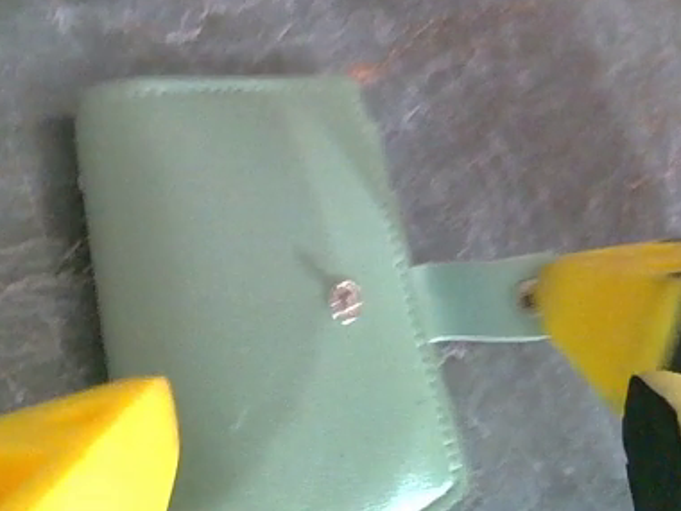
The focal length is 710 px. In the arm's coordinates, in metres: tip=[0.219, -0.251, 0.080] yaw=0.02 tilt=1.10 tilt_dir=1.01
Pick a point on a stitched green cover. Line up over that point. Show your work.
Stitched green cover: pixel (237, 194)
Going straight down, the gripper lands at: (195, 419)
Error right in the picture ≈ 0.005 m
Error up in the picture ≈ 0.043 m
Picture right, in the arm's axes = (cos(yaw), sin(yaw)) = (cos(0.02), sin(0.02)) = (1.000, 0.020)
Picture up, in the arm's axes = (-sin(yaw), cos(yaw)) = (-0.020, 1.000)
Move = error right * picture right + error up * picture up = 0.005 * (1.000, 0.020) + 0.043 * (-0.020, 1.000) = (0.004, 0.043) m
Target = tip + move = (0.219, -0.251) + (0.004, 0.043) = (0.223, -0.208) m
Length of the move = sqrt(0.004^2 + 0.043^2) = 0.043 m
Lined up to begin with (within 0.02 m)? 0.043 >= 0.02, so no
